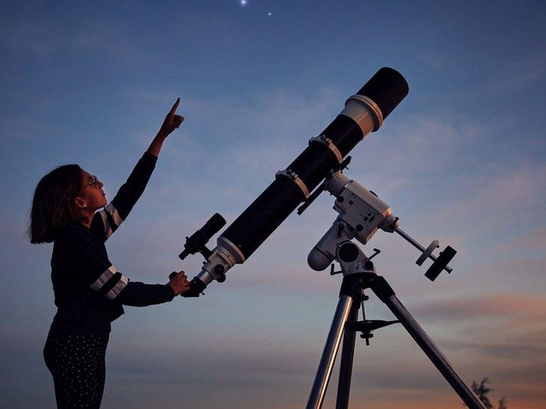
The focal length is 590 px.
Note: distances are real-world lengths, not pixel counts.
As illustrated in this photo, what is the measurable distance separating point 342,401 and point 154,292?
80.0 inches

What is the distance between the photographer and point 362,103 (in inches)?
215

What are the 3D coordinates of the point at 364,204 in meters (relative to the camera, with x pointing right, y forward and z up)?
(0.77, 4.98, 0.00)

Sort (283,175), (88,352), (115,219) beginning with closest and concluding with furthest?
(88,352) < (115,219) < (283,175)

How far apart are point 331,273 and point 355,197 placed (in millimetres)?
677

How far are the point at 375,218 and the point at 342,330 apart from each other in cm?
109

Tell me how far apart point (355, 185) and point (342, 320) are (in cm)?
130

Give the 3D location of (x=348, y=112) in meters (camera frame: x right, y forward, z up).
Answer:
(0.70, 5.48, 0.85)

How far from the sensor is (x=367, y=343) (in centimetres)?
454

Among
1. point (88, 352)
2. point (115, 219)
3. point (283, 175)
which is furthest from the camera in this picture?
point (283, 175)

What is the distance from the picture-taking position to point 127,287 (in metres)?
3.51

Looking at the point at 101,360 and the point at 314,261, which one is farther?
the point at 314,261

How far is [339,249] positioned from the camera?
4.80 meters

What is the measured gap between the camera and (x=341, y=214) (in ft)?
16.4

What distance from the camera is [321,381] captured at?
4002 mm

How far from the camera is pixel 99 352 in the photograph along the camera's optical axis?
11.6 ft

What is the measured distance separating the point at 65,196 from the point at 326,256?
2.17 m

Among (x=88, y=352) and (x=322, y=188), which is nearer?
(x=88, y=352)

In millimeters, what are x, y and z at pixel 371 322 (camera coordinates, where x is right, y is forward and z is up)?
(738, 4478, -893)

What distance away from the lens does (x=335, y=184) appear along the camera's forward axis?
5.20 meters

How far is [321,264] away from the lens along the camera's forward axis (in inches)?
193

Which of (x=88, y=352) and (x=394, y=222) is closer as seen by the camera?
(x=88, y=352)

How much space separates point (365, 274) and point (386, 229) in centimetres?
58
